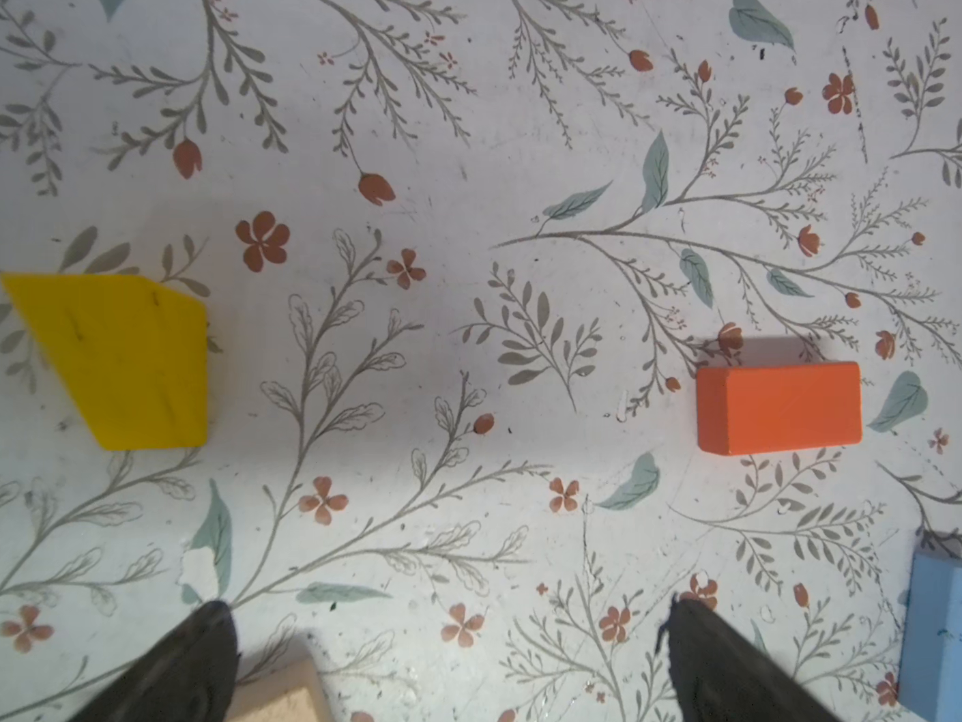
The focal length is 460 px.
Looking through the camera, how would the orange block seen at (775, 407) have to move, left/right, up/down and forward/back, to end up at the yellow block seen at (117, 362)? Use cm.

left 20.0, then up 1.5, then back 5.2

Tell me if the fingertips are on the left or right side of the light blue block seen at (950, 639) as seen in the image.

left

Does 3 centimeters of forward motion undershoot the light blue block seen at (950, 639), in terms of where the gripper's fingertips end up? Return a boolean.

True

